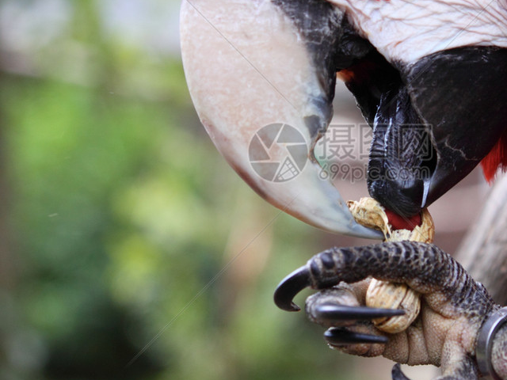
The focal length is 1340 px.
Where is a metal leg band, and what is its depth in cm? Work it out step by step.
Pixel: (487, 342)
Opposite edges: (486, 378), (501, 305)
Span in the image = √((501 − 486)² + (378 − 305)²) = 75 px
True span ≈ 2.1 cm
Depth = focal length × true span ÷ span in the image = 1340 × 2.1 ÷ 75 = 37.5 cm
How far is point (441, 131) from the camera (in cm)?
39.5
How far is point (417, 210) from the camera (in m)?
0.401
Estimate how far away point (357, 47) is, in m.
0.403
